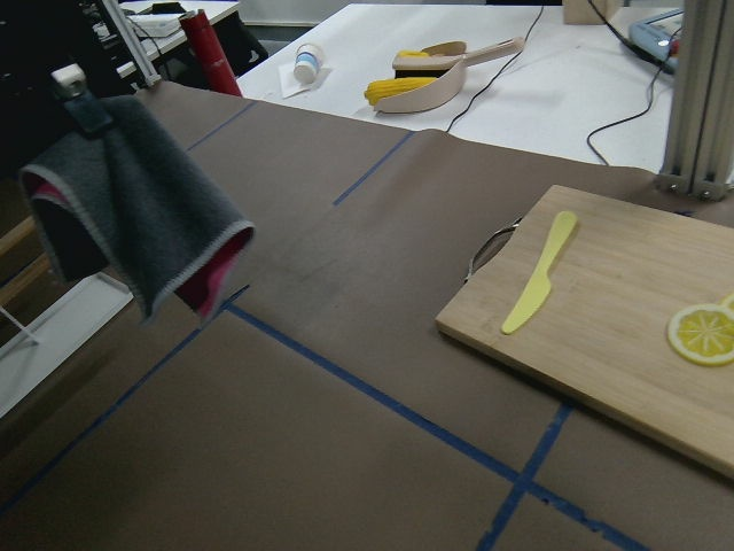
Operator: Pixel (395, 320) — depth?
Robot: Maybe 0.563 m.
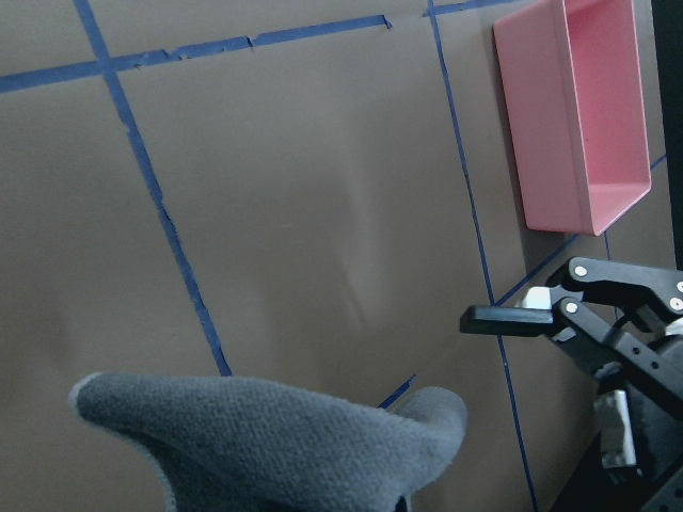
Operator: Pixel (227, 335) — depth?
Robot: Maybe 0.423 m.
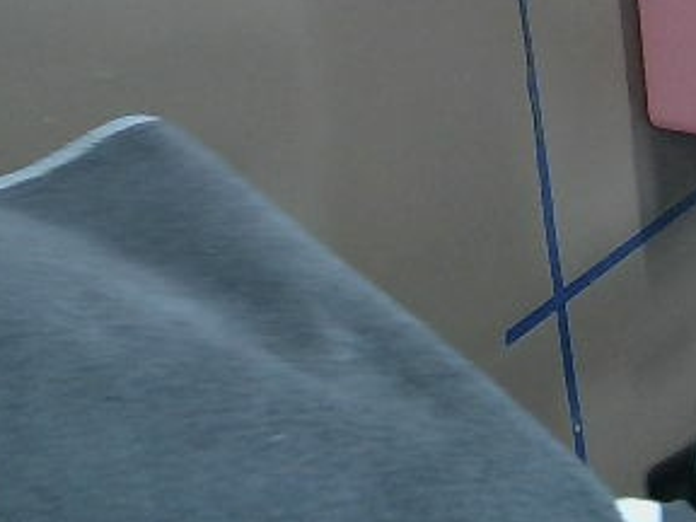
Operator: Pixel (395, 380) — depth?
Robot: Maybe 0.272 m.
